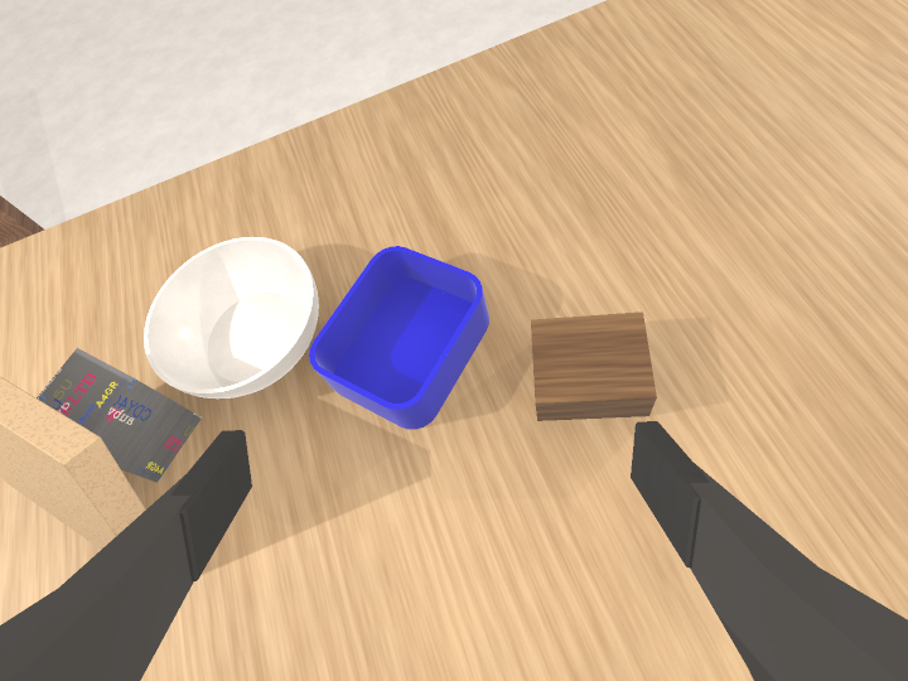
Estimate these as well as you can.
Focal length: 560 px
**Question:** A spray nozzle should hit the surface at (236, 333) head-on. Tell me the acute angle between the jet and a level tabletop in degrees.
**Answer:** 90

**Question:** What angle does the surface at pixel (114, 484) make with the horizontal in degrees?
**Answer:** 90

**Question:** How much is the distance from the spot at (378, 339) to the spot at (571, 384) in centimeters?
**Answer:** 12.4

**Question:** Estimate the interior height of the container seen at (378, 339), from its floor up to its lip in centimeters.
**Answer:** 3.0

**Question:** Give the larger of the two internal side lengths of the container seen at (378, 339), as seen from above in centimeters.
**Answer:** 8.5

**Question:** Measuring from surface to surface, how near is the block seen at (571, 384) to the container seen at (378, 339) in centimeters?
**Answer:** 2.9

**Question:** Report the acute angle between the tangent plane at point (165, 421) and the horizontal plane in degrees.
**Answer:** 90

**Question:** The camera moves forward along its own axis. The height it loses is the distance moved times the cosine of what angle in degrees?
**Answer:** 29

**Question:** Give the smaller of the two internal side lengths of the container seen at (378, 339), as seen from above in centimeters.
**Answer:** 6.8

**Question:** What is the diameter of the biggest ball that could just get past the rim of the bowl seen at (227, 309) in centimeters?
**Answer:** 10.2

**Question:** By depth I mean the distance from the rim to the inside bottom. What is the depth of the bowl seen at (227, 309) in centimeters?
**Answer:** 3.4

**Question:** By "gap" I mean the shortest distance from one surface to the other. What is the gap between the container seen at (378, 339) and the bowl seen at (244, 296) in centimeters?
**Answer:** 0.7

